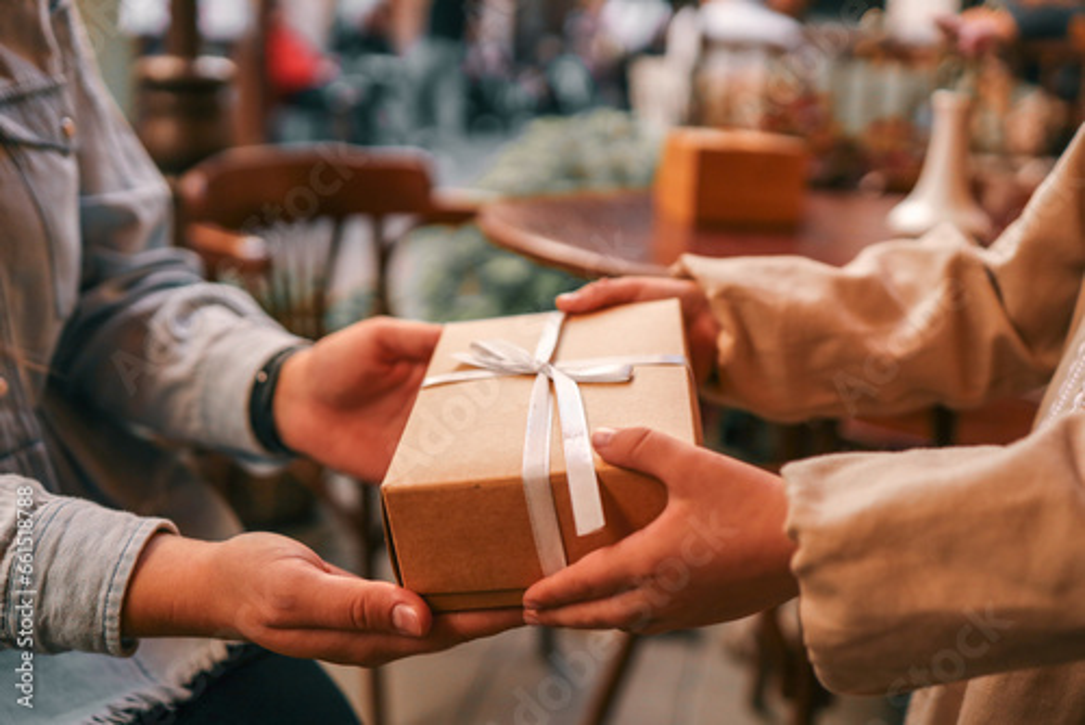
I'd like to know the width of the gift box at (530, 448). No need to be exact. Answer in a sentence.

The width across the gift box at (530, 448) works out to 7 inches.

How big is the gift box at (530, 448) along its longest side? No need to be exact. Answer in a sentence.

Based on the photo, the length of the gift box at (530, 448) is estimated at 10 inches.

